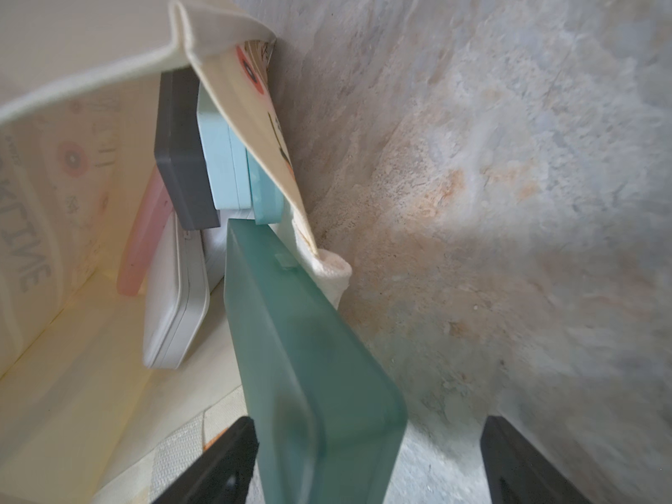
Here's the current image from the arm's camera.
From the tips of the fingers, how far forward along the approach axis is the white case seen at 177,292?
134 millimetres
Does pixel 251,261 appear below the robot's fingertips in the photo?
No
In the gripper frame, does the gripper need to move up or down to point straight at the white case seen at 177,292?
Down
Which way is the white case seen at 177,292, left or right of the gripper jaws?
Left
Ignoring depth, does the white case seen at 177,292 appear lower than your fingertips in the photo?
No
